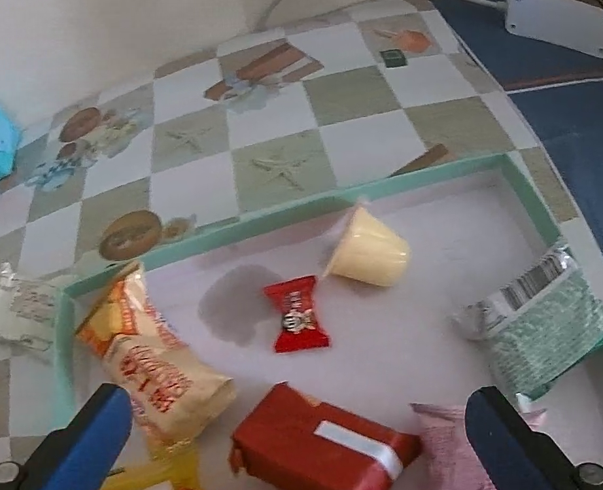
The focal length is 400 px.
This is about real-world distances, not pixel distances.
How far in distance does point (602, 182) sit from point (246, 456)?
0.291m

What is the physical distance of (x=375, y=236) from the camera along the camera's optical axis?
20.0cm

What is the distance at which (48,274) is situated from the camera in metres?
0.269

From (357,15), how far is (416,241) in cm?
25.5

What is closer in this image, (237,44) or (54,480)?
(54,480)

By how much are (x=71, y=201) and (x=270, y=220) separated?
19.6 cm

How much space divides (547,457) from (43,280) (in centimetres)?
32.5

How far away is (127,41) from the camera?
34.7 centimetres

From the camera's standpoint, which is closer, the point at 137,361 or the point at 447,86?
the point at 137,361

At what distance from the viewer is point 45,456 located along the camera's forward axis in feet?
0.212

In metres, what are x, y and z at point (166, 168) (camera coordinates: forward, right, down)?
(0.298, -0.105, -0.061)

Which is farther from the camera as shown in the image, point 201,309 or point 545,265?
point 201,309

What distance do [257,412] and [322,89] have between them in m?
0.251

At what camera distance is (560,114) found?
10.50 inches

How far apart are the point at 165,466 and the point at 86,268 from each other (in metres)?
0.162

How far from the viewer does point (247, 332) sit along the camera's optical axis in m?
0.220

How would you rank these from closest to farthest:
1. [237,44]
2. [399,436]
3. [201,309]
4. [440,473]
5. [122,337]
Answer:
[440,473] → [399,436] → [122,337] → [201,309] → [237,44]

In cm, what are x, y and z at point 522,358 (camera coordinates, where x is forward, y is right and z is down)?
(15.9, 10.2, 5.0)

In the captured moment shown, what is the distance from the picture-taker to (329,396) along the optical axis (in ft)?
0.643

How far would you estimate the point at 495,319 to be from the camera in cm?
17.0

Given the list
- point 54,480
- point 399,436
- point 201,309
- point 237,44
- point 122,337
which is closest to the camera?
point 54,480

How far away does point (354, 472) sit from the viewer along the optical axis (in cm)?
14.3

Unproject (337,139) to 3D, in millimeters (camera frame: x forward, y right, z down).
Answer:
(282, 26, -76)
